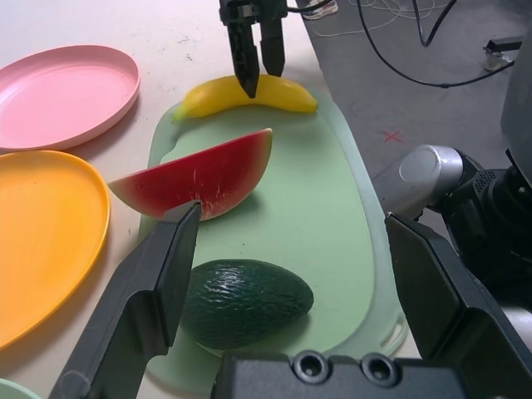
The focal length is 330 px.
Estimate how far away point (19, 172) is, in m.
0.33
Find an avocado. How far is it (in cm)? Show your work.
Pixel: (241, 301)
Endpoints: (246, 259), (246, 344)
Span in pixels = 344 − 259 = 85 px
Physical span ≈ 4.9 cm
Depth = focal length × physical span ÷ span in pixels = 330 × 4.9 ÷ 85 = 19.0 cm
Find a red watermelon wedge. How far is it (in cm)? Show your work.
Pixel: (219, 174)
Endpoints: (134, 208), (267, 163)
Span in pixels = √((267 − 134)² + (208 − 163)²) = 140 px
Physical span ≈ 10.6 cm
Depth = focal length × physical span ÷ span in pixels = 330 × 10.6 ÷ 140 = 25.0 cm
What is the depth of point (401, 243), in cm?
11.2
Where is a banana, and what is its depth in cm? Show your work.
Pixel: (214, 96)
Endpoints: (183, 99), (308, 92)
Span in pixels = √((308 − 183)² + (99 − 92)²) = 125 px
Physical span ≈ 13.8 cm
Depth = focal length × physical span ÷ span in pixels = 330 × 13.8 ÷ 125 = 36.4 cm
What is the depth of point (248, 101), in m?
0.38
